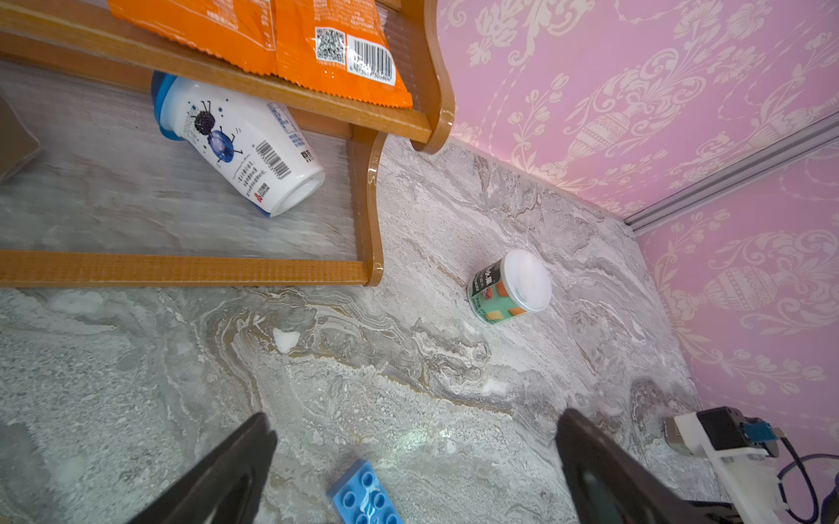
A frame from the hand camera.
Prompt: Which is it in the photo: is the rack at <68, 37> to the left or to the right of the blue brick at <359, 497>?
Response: left

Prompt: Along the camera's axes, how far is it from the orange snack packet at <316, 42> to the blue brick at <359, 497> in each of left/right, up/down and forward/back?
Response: right 1.2 cm, down 26.4 cm, forward 5.5 cm

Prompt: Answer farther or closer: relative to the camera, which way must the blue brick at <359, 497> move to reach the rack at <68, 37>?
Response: closer

